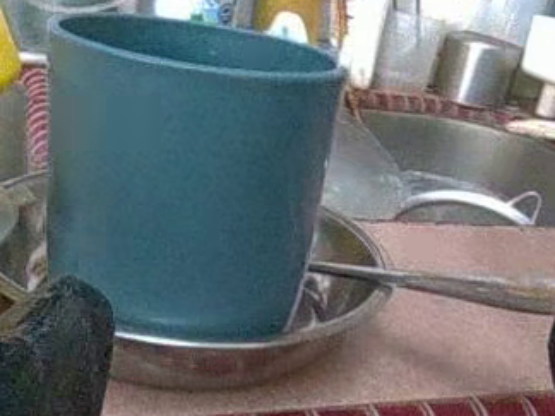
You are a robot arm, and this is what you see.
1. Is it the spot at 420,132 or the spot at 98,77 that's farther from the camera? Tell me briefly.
Looks like the spot at 420,132.
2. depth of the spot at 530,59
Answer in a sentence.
It's about 74.6 cm away.
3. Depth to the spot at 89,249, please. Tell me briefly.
19.2 cm, roughly.
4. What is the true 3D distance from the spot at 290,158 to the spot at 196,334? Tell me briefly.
Just about 5.7 cm.
